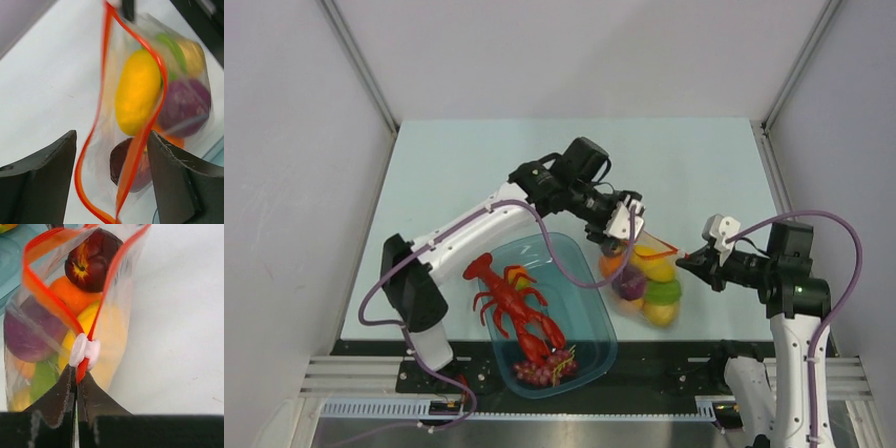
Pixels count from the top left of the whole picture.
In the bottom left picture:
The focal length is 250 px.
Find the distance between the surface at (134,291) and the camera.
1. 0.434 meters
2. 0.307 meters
1
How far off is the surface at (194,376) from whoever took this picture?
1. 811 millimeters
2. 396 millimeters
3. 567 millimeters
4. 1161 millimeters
2
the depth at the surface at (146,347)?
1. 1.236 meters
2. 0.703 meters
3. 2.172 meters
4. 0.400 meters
4
